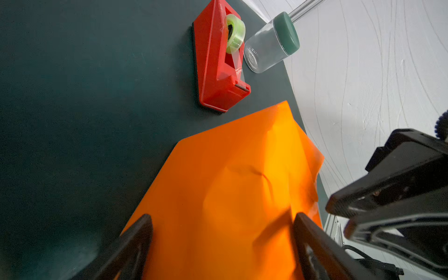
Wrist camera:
the paper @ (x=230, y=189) in-plane TCP correction	0.006 metres right, 0.024 metres up
the red tape dispenser/the green-lidded jar closer to jaws	The red tape dispenser
viewer distance to the paper	0.087 metres
